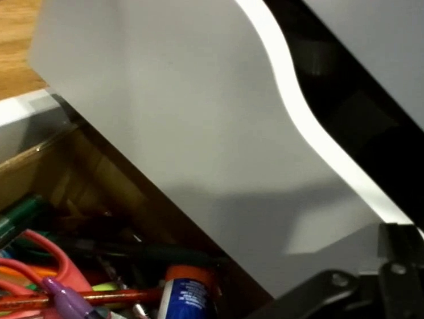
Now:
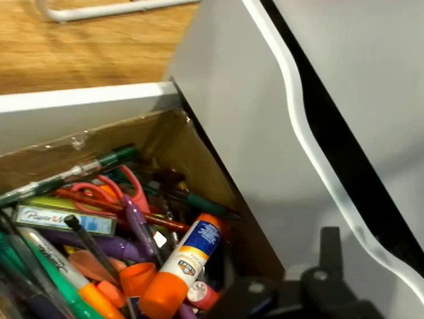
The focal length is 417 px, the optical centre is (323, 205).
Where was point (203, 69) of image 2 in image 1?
[123, 51]
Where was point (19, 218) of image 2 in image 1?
out of view
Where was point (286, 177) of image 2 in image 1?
[308, 192]
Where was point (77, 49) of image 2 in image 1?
out of view
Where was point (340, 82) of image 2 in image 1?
[366, 27]
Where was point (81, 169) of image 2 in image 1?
out of view
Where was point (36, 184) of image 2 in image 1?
out of view
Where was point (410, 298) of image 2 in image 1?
out of view
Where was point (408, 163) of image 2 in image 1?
out of view
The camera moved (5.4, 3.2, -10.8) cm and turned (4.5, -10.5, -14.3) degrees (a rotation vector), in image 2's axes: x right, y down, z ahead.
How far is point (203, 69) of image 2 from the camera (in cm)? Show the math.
Match in image 1: (123, 51)
Lens distortion: small
With the camera's turn undone = (123, 51) rotated by (-4.5, 10.5, 14.3) degrees = (249, 63)
Disparity in x = 249 - 203 = 46 px
Pixels from centre = 249 - 323 = -74 px
Depth = (focal length * move right - pixels from centre * move ahead) / disparity = (417 * 5.4 - (-74) * (-10.8)) / 46 = (2251.8 - 799.2) / 46 = 1452.6 / 46 = 31.6 cm
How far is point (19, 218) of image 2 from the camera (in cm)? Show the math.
Match in image 1: out of view, so can't triangulate
Depth by eye ≈ 31.1 cm
